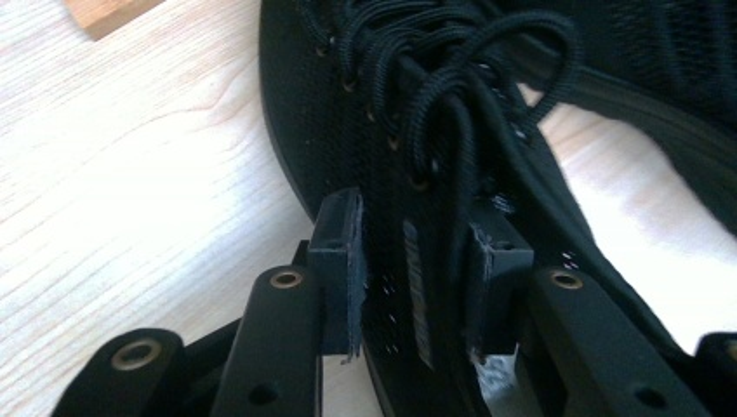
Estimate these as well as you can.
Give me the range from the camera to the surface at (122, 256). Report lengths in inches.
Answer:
Approximately 6.9 inches.
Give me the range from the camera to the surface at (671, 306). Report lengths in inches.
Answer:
Approximately 7.0 inches.
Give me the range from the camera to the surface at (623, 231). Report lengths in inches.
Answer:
Approximately 7.2 inches.
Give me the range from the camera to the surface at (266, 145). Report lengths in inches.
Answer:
Approximately 7.3 inches.
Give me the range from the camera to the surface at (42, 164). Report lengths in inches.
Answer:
Approximately 7.1 inches.
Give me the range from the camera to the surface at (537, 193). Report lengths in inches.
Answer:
Approximately 3.5 inches.
